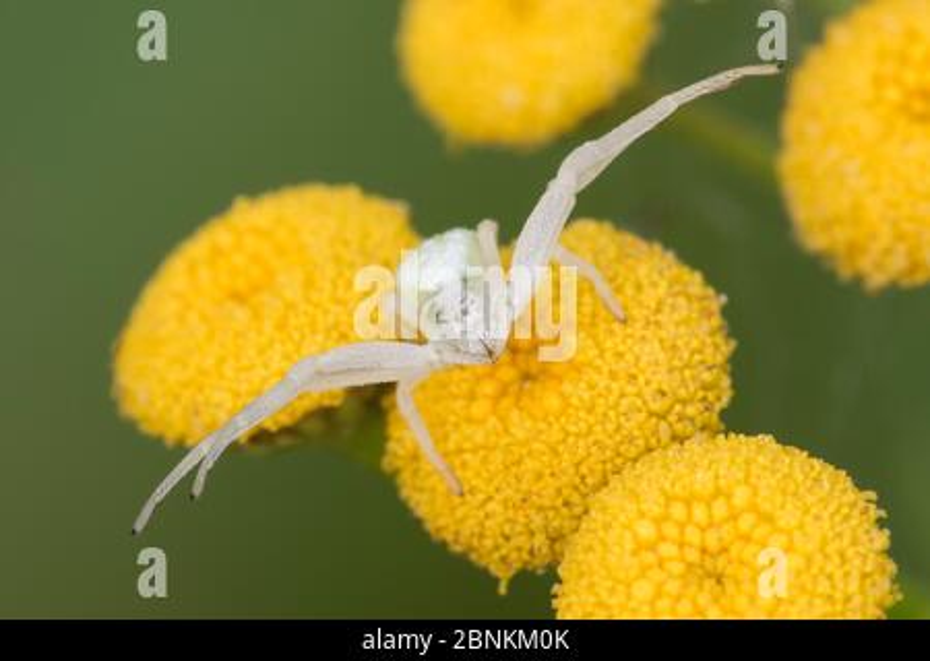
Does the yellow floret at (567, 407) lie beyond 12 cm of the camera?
no
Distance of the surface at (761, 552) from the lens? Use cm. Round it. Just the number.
6
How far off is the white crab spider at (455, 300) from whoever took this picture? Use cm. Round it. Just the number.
6
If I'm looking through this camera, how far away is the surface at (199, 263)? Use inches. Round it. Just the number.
3
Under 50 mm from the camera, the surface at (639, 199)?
no
